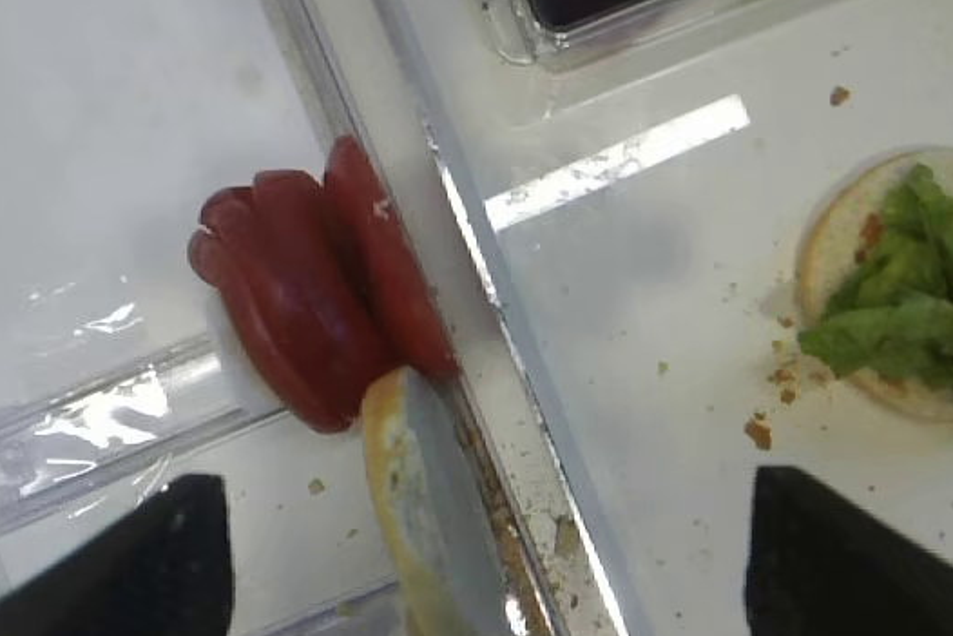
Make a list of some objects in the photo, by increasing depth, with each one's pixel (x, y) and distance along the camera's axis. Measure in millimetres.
1. red tomato: [395, 285], 249 mm
2. red tomato: [294, 312], 249 mm

